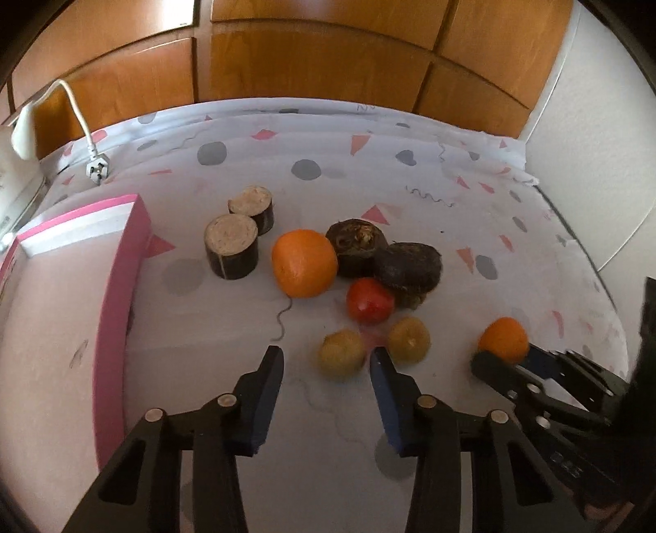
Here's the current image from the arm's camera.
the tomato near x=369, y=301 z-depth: 0.14 m
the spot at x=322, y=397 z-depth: 0.12 m
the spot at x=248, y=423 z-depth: 0.07 m
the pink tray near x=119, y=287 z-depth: 0.11 m
